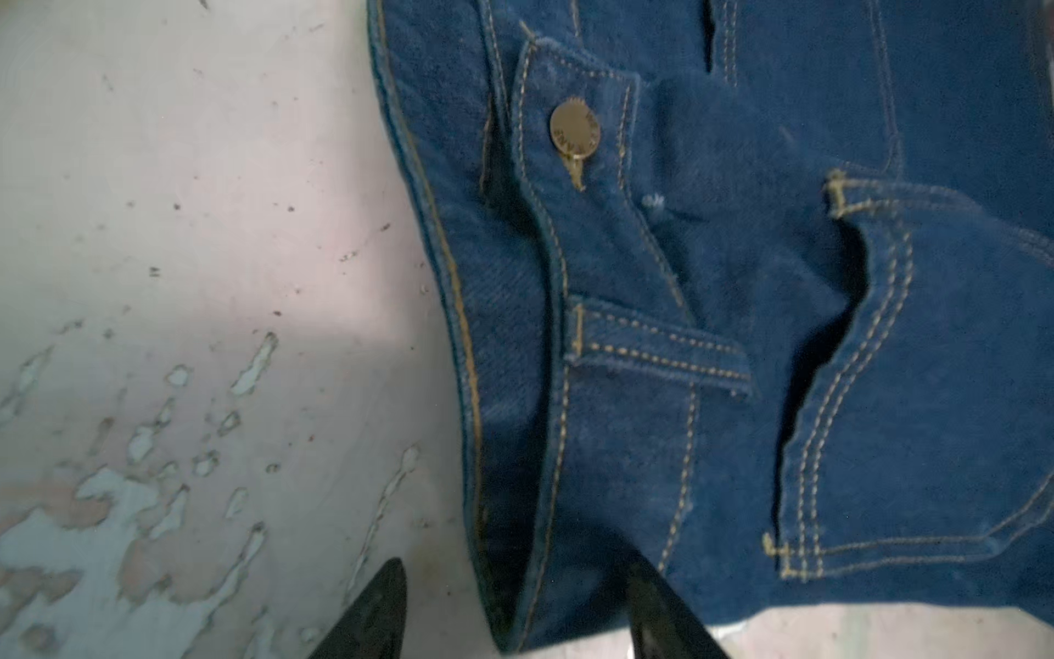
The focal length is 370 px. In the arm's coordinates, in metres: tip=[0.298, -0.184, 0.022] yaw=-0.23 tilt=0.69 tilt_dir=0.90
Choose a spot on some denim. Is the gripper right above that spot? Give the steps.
Denim: pixel (752, 335)
Where the gripper would land: (509, 573)
Gap right in the image ≈ 0.069 m
Gap up in the image ≈ 0.059 m
Image right, in the arm's axes = (cos(yaw), sin(yaw)) = (cos(-0.23), sin(-0.23)) = (0.974, -0.228)
Image up, in the arm's axes = (-sin(yaw), cos(yaw)) = (0.228, 0.974)
Move = gap right × image right + gap up × image up = 0.069 × (0.974, -0.228) + 0.059 × (0.228, 0.974) = (0.081, 0.042) m
Target = tip + move = (0.298, -0.184) + (0.081, 0.042) = (0.379, -0.142) m
Length of the move = √(0.081² + 0.042²) = 0.091 m
Lined up (within 0.02 m)? 0.091 ≥ 0.02, so no
